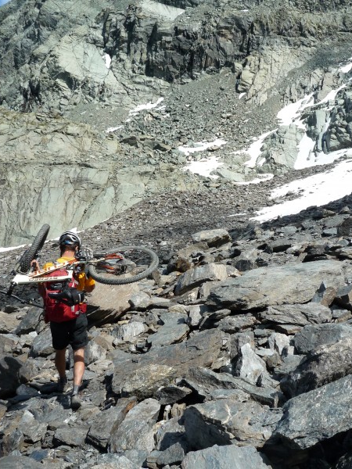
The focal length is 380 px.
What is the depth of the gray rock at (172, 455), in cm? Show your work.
Endpoints: (157, 464), (185, 447)
Actual size ≈ 30.7 cm
Size in the image = sqrt((185 - 157)^2 + (464 - 447)^2) = 33 px
Distance from the camera = focal length * actual size / size in the image = 380 * 30.7 / 33 = 353.5 cm
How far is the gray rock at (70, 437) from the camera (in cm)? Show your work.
Endpoints: (53, 435), (86, 437)
Actual size ≈ 36.8 cm
Size in the image = sqrt((86 - 53)^2 + (437 - 435)^2) = 33 px
Distance from the camera = focal length * actual size / size in the image = 380 * 36.8 / 33 = 423.8 cm
